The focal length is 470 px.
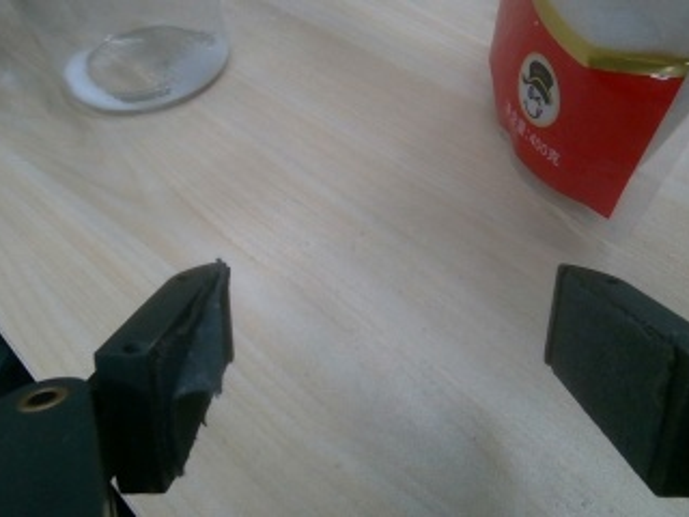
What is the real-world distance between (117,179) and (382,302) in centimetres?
11.7

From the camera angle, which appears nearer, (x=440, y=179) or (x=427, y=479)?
(x=427, y=479)

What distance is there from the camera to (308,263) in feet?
0.524

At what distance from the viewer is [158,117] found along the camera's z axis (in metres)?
0.204

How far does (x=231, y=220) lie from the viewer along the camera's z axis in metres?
0.171

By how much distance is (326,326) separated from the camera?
147 millimetres

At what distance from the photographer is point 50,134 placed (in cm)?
20.2

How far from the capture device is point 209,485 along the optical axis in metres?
0.123

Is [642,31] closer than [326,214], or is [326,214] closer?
[642,31]

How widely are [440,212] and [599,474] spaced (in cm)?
9.4

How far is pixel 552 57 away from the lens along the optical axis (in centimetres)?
13.5

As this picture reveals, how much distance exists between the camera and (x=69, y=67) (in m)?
0.228

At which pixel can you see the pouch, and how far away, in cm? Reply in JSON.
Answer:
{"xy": [588, 98], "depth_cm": 12.9}

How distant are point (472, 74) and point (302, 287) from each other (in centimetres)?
13.1

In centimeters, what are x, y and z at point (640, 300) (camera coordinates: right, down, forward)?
(5.1, 0.7, 8.0)

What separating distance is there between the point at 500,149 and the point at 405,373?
101mm

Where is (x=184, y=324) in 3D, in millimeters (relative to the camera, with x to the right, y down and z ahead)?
(-25, 10, 74)

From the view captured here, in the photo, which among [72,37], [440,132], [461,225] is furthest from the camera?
[72,37]
